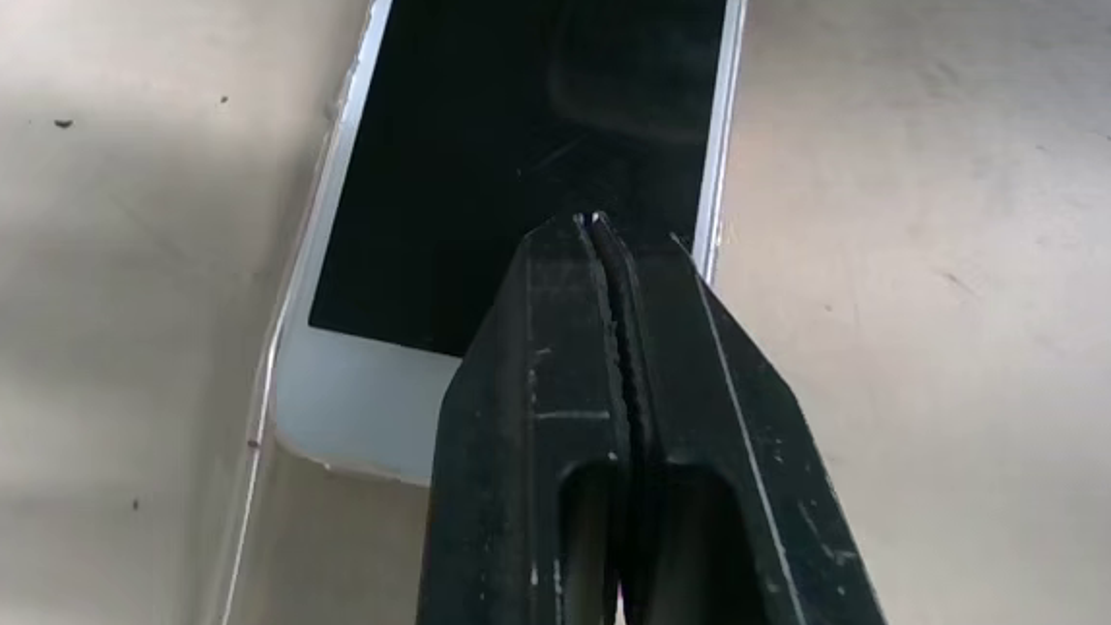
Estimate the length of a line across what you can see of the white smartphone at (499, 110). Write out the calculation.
Real size ~ 5.3 cm
Edge pixels: (352, 68), (720, 173)
Size in pixels = sqrt((720 - 352)**2 + (173 - 68)**2) = 383 px
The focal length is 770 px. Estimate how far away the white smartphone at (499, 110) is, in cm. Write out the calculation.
Distance from the camera = focal length * real size / size in pixels = 770 * 5.3 / 383 = 10.7 cm
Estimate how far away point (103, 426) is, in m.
0.106
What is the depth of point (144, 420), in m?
0.107
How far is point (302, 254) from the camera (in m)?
0.098
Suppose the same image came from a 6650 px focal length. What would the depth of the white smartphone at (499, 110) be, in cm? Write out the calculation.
Distance from the camera = focal length * real size / size in pixels = 6650 * 5.3 / 383 = 92.0 cm
